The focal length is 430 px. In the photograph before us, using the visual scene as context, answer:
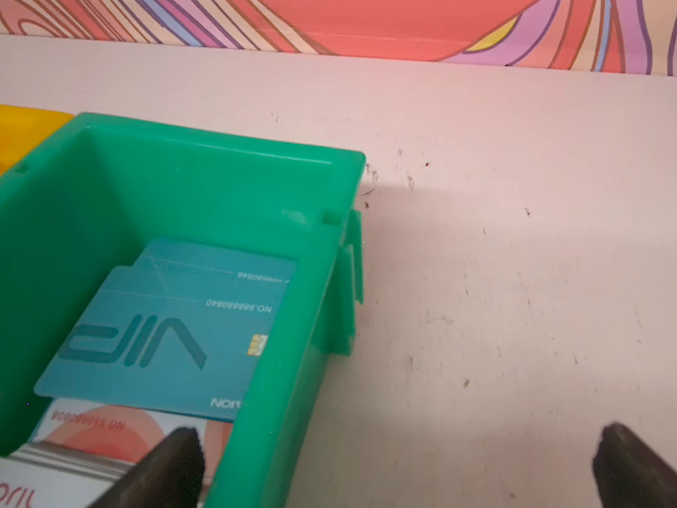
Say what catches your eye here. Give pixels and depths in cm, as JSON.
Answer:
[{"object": "credit cards", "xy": [166, 339], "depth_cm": 18.6}]

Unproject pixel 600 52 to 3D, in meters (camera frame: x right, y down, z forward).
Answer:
(0.254, -0.182, 0.370)

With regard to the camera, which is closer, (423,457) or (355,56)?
(423,457)

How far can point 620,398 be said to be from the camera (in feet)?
0.577

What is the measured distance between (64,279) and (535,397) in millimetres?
199

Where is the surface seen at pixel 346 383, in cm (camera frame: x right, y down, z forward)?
(0.5, 5.1, 19.3)

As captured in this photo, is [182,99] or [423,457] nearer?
[423,457]

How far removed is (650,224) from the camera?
0.766ft

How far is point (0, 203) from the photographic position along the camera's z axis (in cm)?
16.4

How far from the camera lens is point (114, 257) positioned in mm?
218

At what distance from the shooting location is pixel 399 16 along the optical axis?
392mm

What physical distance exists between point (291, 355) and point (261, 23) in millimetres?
394

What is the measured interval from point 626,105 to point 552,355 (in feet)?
0.787

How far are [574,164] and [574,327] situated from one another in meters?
0.127

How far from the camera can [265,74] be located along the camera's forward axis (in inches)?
14.64

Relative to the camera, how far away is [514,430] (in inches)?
6.82

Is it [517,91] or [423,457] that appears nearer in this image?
[423,457]

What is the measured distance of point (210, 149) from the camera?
17.8 centimetres
